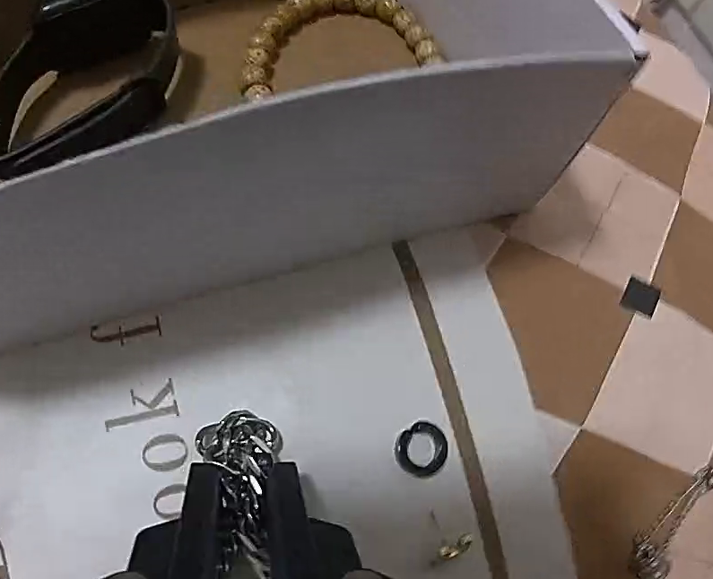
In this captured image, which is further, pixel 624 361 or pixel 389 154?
pixel 624 361

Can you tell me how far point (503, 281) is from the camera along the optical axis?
0.518 ft

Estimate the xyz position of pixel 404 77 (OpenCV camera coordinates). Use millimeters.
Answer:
(9, -35, 87)

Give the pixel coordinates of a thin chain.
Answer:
[708, 479]

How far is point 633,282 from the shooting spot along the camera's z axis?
166 millimetres

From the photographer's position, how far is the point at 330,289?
0.149 m

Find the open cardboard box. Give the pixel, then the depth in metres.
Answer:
(199, 193), 0.095 metres

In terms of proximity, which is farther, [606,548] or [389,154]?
[606,548]

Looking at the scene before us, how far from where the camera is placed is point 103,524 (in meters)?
0.116

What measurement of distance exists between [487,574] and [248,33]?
186 mm

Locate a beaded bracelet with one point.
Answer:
(343,22)

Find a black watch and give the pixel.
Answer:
[82, 76]

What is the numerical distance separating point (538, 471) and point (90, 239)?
0.124m

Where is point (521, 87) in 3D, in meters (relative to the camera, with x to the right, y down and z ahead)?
(0.034, -0.039, 0.101)

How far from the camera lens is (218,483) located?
106mm

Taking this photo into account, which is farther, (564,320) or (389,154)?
(564,320)

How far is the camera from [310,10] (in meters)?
0.180

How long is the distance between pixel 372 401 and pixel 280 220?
5.3 cm

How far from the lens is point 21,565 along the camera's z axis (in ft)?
0.353

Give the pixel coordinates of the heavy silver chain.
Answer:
[239,497]

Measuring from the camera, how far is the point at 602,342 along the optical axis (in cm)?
15.6

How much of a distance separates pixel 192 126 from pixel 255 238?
0.047 metres
